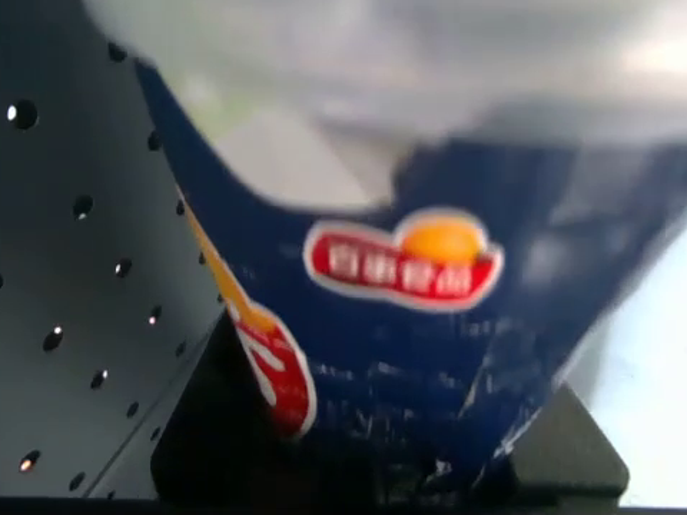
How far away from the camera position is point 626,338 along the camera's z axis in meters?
0.241

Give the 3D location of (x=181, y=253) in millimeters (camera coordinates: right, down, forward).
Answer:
(-49, -1, 140)

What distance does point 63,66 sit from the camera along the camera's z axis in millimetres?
85

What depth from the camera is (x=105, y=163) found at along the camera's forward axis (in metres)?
0.101

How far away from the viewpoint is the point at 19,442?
0.106 m

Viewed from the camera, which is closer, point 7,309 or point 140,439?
point 7,309

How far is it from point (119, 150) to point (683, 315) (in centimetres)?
27.5

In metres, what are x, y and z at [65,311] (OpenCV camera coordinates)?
(-0.064, 0.012, 0.105)

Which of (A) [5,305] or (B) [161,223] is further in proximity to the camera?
(B) [161,223]

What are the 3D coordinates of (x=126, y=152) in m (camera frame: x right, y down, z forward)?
(-0.049, -0.024, 0.106)

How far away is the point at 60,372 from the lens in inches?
4.35

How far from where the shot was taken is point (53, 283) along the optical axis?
0.099 m

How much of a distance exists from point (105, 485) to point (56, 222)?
0.317 feet

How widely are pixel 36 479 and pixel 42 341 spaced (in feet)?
0.137

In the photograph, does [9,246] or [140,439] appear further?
[140,439]

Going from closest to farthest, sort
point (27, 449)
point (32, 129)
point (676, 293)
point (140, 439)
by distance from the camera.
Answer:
point (32, 129) → point (27, 449) → point (140, 439) → point (676, 293)

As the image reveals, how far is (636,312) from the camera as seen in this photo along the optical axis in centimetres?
25.1

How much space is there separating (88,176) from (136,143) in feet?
0.048

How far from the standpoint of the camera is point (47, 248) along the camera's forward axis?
9.5cm

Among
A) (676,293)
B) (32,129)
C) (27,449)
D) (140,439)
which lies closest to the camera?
(32,129)

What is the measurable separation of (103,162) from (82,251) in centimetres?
2.1

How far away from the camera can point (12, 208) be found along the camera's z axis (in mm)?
85
